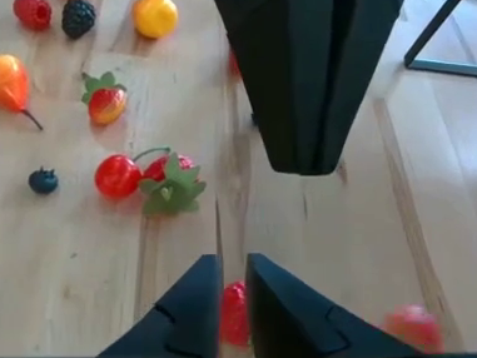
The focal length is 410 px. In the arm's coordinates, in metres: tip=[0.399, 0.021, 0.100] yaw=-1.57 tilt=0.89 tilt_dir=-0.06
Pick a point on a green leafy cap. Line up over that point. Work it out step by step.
Green leafy cap: pixel (168, 182)
Where the gripper would land: (201, 355)
Gap right in the picture ≈ -0.020 m
Gap up in the picture ≈ 0.080 m
Picture right, in the arm's axes = (cos(yaw), sin(yaw)) = (cos(-1.57), sin(-1.57)) = (0.001, -1.000)
Picture up, in the arm's axes = (-sin(yaw), cos(yaw)) = (1.000, 0.001)
Move = gap right × picture right + gap up × picture up = -0.020 × (0.001, -1.000) + 0.080 × (1.000, 0.001) = (0.080, 0.020) m
Target = tip + move = (0.399, 0.021) + (0.080, 0.020) = (0.479, 0.041) m
Length of the move = √(0.080² + 0.020²) = 0.082 m
Lined up before moving (within 0.02 m)? 0.082 ≥ 0.02, so no
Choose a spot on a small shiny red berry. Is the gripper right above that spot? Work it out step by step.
Small shiny red berry: pixel (234, 312)
Where the gripper would land: (201, 355)
Gap right in the picture ≈ 0.016 m
Gap up in the picture ≈ 0.020 m
Picture right, in the arm's axes = (cos(yaw), sin(yaw)) = (cos(-1.57), sin(-1.57)) = (0.001, -1.000)
Picture up, in the arm's axes = (-sin(yaw), cos(yaw)) = (1.000, 0.001)
Move = gap right × picture right + gap up × picture up = 0.016 × (0.001, -1.000) + 0.020 × (1.000, 0.001) = (0.020, -0.016) m
Target = tip + move = (0.399, 0.021) + (0.020, -0.016) = (0.419, 0.005) m
Length of the move = √(0.020² + (-0.016)²) = 0.026 m
Lined up (within 0.02 m)? 0.026 ≥ 0.02, so no
